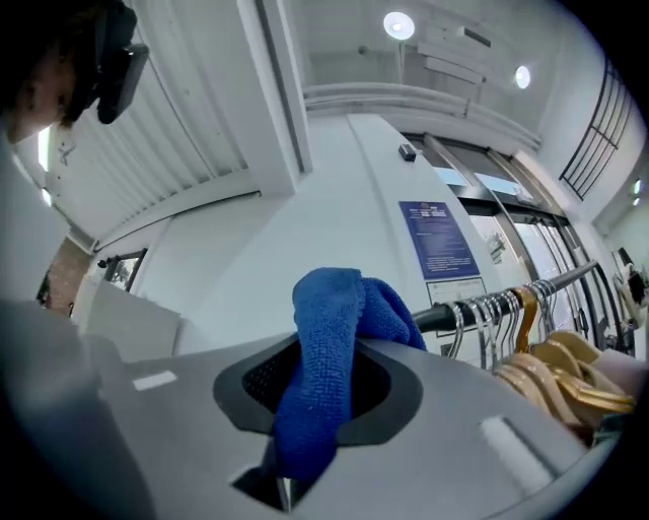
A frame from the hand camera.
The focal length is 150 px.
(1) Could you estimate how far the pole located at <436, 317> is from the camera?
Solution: 114 millimeters
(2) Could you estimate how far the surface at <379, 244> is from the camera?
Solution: 669 millimeters
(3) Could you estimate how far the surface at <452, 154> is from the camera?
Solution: 1590 millimeters
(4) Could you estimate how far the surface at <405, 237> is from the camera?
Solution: 653 millimeters
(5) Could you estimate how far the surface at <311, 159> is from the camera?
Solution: 982 millimeters
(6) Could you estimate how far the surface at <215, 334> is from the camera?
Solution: 535 millimeters
